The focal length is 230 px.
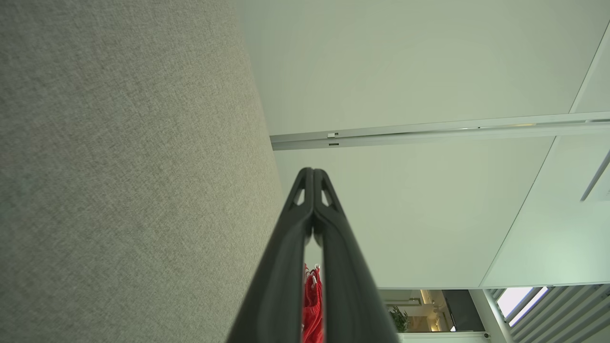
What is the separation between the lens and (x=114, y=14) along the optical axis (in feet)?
0.465

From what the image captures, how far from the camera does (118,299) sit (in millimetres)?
141

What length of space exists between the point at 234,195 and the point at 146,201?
0.129 meters

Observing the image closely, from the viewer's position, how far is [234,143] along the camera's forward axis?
0.299 meters

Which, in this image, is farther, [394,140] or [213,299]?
[394,140]

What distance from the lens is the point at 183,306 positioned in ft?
0.638

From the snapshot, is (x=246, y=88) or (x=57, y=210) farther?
(x=246, y=88)

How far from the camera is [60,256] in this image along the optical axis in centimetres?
11.2

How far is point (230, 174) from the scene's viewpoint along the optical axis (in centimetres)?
28.4

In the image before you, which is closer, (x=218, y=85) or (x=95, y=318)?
(x=95, y=318)

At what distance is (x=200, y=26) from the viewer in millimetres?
234

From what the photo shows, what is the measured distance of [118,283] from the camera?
0.464 feet

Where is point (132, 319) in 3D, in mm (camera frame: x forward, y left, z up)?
(149, 118, -108)

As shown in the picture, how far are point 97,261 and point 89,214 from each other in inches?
1.15

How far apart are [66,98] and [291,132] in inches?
28.69

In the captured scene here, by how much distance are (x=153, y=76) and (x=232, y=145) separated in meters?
0.131

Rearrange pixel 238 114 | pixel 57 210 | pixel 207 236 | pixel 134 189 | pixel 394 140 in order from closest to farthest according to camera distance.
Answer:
pixel 57 210
pixel 134 189
pixel 207 236
pixel 238 114
pixel 394 140

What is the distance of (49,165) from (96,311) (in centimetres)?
9.0

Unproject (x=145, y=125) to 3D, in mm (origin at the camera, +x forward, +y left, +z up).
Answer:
(164, 115, 26)

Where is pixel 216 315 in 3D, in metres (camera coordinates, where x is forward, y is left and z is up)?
(0.239, 0.094, -0.163)

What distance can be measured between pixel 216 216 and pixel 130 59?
16.2cm

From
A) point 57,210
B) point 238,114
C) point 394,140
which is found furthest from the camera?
point 394,140

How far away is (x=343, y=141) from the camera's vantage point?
81.7 centimetres
